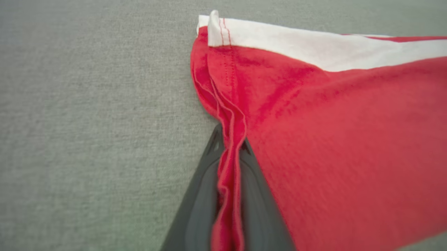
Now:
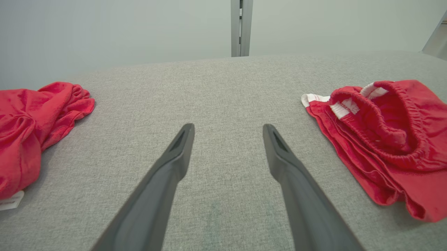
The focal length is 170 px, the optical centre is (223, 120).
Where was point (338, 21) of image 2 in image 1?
out of view
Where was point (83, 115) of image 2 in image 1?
out of view
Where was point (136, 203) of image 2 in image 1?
on the gripper
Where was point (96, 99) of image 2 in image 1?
out of view
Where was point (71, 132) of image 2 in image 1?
out of view
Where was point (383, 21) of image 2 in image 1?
out of view
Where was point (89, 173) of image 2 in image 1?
out of view
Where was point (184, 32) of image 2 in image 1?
out of view
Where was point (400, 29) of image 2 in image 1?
out of view
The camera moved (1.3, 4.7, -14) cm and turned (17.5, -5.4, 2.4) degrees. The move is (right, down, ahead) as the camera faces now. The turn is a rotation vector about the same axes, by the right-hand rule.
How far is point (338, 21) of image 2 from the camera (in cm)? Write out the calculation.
In image 1: out of view, so can't triangulate
Depth ~ 66.2 cm
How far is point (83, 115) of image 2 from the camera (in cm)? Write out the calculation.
In image 1: out of view, so can't triangulate
Depth ~ 23.3 cm
